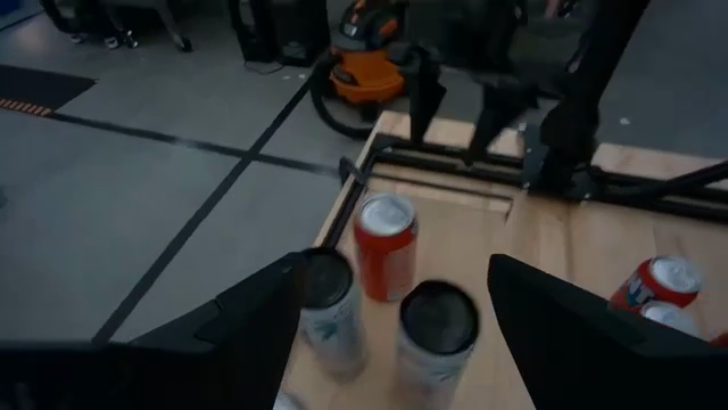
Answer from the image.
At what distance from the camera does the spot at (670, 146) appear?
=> 206.0 cm
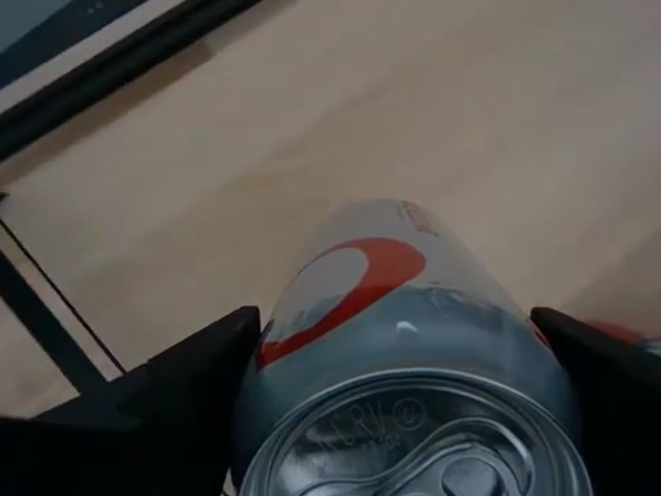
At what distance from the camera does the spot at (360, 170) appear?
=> 21.3 cm
